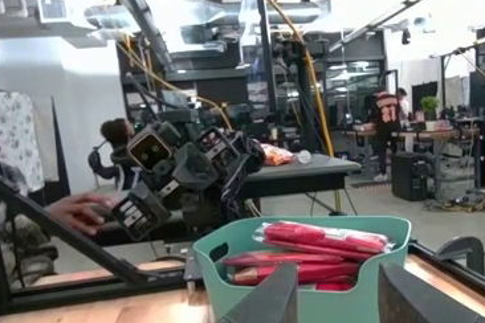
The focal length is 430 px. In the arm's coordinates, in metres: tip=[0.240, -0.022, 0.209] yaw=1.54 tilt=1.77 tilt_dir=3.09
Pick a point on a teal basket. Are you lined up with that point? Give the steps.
Teal basket: pixel (338, 314)
Spot straight below the gripper: below the image
Error right in the image ~ 0.021 m
Error up in the image ~ 0.362 m
Image right, in the arm's axes = (cos(yaw), sin(yaw)) = (cos(1.54), sin(1.54)) = (0.031, 1.000)
Image up, in the arm's axes = (-sin(yaw), cos(yaw)) = (-1.000, 0.031)
Move = error right * image right + error up * image up = 0.021 * (0.031, 1.000) + 0.362 * (-1.000, 0.031) = (-0.361, 0.032) m
Goal = tip + move = (0.240, -0.022) + (-0.361, 0.032) = (-0.121, 0.010) m
Distance to move = sqrt((-0.361)**2 + 0.032**2) = 0.362 m
Lined up (within 0.02 m)? 0.362 >= 0.02, so no
